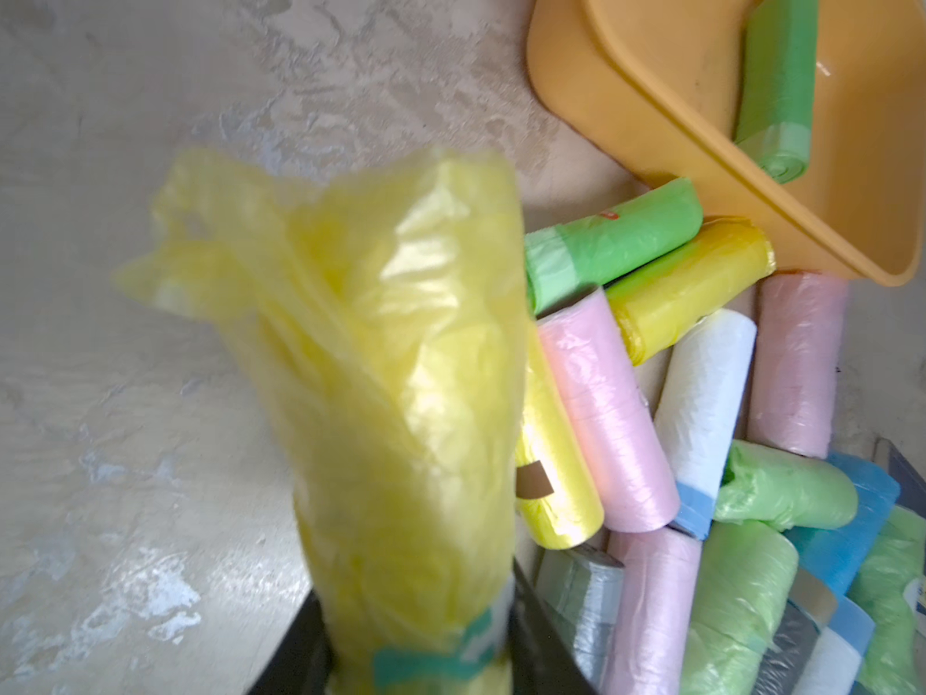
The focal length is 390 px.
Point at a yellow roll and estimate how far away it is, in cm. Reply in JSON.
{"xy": [678, 288], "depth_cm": 23.8}
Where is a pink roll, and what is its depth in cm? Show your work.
Location: (581, 339)
Edges: (570, 304), (649, 530)
Size in pixels = √((649 − 570)² + (530 − 304)²) = 239 px
Actual size ≈ 13.2 cm
Depth = focal length × actual size ÷ size in pixels = 390 × 13.2 ÷ 239 = 21.5 cm
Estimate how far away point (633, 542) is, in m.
0.239
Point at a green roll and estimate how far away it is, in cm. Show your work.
Location: (585, 252)
Edges: (597, 215), (624, 274)
Size in pixels = √((624 − 597)² + (274 − 215)²) = 65 px
Actual size ≈ 3.7 cm
Depth = focal length × actual size ÷ size in pixels = 390 × 3.7 ÷ 65 = 22.2 cm
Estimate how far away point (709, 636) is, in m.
0.245
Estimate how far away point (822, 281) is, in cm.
29.7
